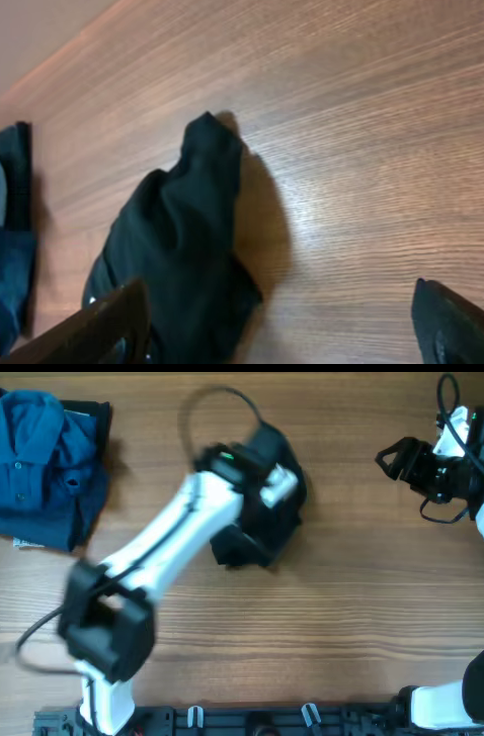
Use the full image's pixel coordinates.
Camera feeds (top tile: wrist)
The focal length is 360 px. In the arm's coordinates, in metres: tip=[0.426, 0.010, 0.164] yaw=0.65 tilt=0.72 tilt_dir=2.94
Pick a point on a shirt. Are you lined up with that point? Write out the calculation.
Shirt: at (178, 241)
Going straight down, the gripper lands at: (418, 235)
Error right in the picture ≈ -0.167 m
Error up in the picture ≈ -0.009 m
Picture right, in the arm's axes = (cos(yaw), sin(yaw)) = (cos(0.65), sin(0.65)) = (0.796, 0.605)
Picture up, in the arm's axes = (-sin(yaw), cos(yaw)) = (-0.605, 0.796)
Move = error right × picture right + error up × picture up = -0.167 × (0.796, 0.605) + (-0.009) × (-0.605, 0.796) = (-0.127, -0.108) m
New position = tip + move = (0.426, 0.010) + (-0.127, -0.108) = (0.299, -0.098) m
Distance to move = √((-0.127)² + (-0.108)²) = 0.167 m
Lined up (within 0.02 m)? 0.167 ≥ 0.02, so no
